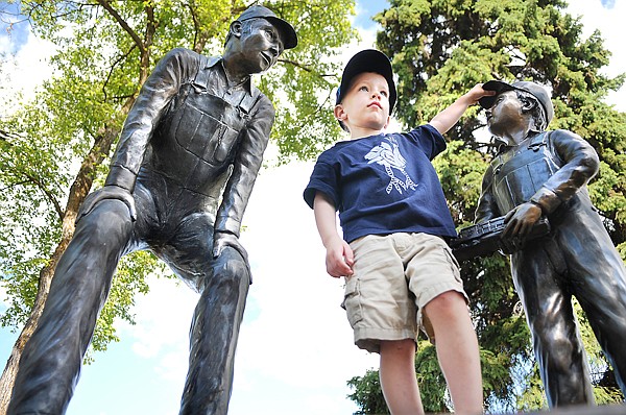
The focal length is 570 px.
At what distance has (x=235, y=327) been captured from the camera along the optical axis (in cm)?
257

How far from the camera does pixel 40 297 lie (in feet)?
25.5

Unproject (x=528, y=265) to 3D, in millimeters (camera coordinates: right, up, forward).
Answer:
(1116, -300, 2932)

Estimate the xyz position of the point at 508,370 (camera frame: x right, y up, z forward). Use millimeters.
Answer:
(3048, -2544, 8820)

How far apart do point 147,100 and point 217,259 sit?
0.98 metres

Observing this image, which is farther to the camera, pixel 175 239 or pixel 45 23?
pixel 45 23

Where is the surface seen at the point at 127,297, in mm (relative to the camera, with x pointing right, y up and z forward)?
(-3956, -1928, 12094)

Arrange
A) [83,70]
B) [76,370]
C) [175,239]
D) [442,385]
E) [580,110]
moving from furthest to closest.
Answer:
[83,70] > [580,110] > [442,385] > [175,239] > [76,370]

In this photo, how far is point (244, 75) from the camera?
136 inches

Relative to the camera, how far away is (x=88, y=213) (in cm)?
254

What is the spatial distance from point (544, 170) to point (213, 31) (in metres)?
8.81

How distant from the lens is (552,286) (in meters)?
2.84

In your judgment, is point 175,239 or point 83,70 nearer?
point 175,239

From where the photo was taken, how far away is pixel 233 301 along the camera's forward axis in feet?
8.56

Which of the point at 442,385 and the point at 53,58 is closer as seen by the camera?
the point at 442,385

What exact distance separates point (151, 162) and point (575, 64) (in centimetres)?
1122

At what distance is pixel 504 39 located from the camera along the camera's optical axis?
11523 mm

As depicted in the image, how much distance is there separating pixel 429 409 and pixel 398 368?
22.0 feet

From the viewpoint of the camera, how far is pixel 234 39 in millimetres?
3498

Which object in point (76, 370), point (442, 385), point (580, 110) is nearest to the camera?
point (76, 370)

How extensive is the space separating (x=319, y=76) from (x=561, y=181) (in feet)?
38.8

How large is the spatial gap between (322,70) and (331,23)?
116 centimetres

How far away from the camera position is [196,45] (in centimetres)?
1134
